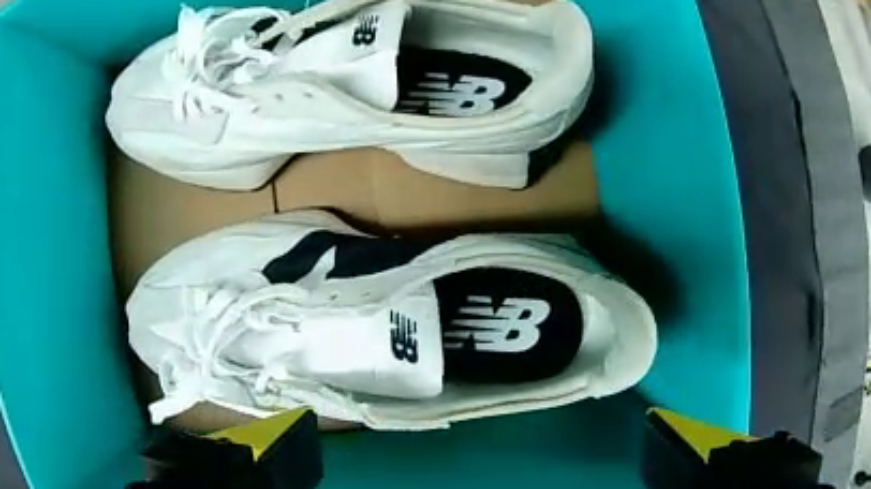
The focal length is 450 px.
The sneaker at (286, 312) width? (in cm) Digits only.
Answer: 8.4
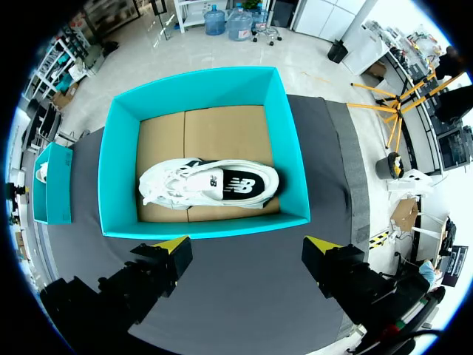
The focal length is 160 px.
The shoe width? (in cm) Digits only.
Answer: 7.5
